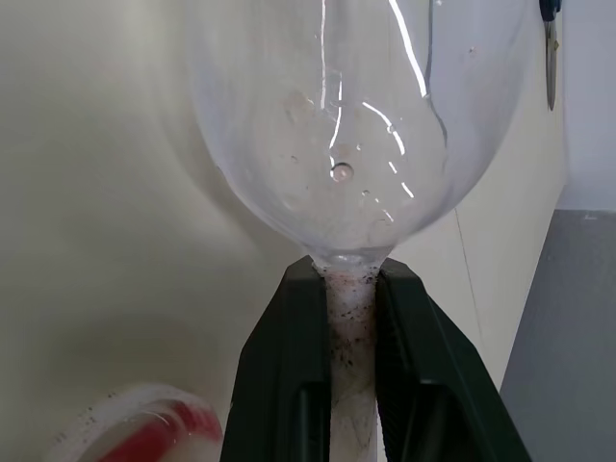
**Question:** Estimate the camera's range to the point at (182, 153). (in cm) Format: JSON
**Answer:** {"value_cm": 9.4}

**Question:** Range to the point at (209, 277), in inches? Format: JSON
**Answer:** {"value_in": 4.0}

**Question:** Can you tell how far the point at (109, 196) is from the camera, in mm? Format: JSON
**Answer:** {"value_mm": 83}

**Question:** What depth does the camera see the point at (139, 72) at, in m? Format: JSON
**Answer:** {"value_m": 0.086}

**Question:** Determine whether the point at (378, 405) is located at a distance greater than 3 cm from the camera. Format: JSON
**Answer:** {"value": true}

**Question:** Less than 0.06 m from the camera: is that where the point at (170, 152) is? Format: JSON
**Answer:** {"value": false}

